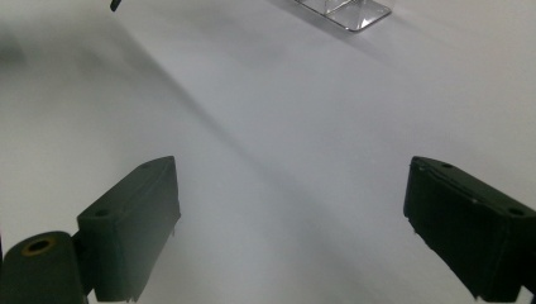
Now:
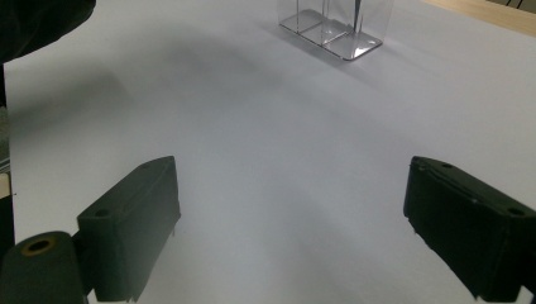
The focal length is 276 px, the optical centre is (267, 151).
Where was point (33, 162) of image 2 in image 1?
[19, 148]
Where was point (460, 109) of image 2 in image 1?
[476, 86]
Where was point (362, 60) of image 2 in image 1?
[369, 31]
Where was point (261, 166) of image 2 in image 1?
[261, 150]
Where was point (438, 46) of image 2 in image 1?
[452, 14]
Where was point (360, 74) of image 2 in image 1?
[367, 47]
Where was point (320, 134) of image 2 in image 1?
[324, 115]
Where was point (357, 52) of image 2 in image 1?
[364, 22]
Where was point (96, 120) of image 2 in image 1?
[84, 102]
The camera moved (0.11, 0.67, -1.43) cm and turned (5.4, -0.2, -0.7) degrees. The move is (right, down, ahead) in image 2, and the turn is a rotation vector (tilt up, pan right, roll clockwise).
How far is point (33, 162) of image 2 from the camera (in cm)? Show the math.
Match in image 1: (19, 148)
Lens distortion: small
Without the rotation = (19, 148) rotated by (-5.4, 0.2, 0.7) degrees = (20, 171)
Disparity in x = 20 - 33 = -13 px
Pixels from centre = 20 - 267 = -247 px
Depth = (focal length × move right - pixels from centre × move ahead) / disparity = (276 × 0.11 - (-247) × (-1.43)) / (-13) = (30.36 - 353.21) / (-13) = -322.85 / (-13) = 24.8 cm
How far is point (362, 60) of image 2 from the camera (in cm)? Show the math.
Match in image 1: (369, 31)
Lens distortion: small
Without the rotation = (369, 31) rotated by (-5.4, 0.2, 0.7) degrees = (368, 62)
Disparity in x = 368 - 362 = 6 px, too small to triangulate
Depth ≈ 29.2 cm
